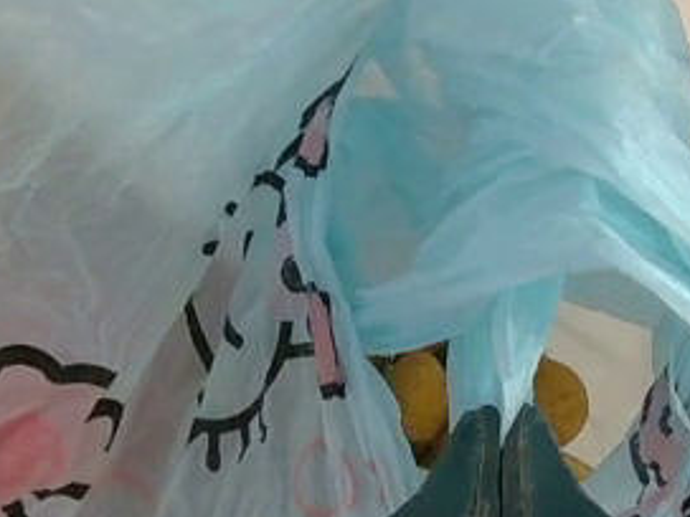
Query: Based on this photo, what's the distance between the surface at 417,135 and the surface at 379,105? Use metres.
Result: 0.011 metres.
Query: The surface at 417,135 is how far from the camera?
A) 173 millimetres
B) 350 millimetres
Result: A
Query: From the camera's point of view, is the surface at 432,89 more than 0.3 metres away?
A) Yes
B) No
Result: B
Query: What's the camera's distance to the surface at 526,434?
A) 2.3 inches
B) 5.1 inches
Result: B
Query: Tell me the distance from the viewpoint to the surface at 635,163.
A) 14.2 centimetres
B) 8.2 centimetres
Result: A
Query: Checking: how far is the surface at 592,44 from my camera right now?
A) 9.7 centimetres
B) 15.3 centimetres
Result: B
